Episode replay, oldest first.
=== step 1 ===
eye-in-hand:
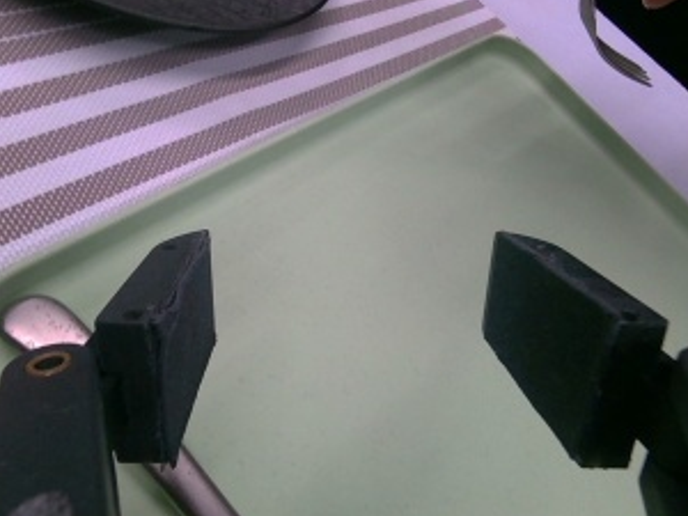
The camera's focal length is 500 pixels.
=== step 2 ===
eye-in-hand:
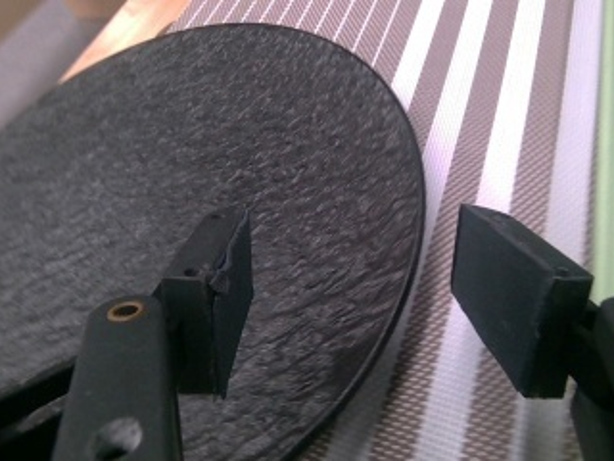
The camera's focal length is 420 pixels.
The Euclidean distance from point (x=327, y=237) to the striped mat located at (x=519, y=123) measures 9 centimetres.
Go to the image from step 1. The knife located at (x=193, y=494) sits 13 centimetres from the camera.
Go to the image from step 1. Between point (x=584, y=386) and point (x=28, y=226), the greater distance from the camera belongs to point (x=28, y=226).
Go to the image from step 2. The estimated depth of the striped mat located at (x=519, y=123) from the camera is 16 centimetres.
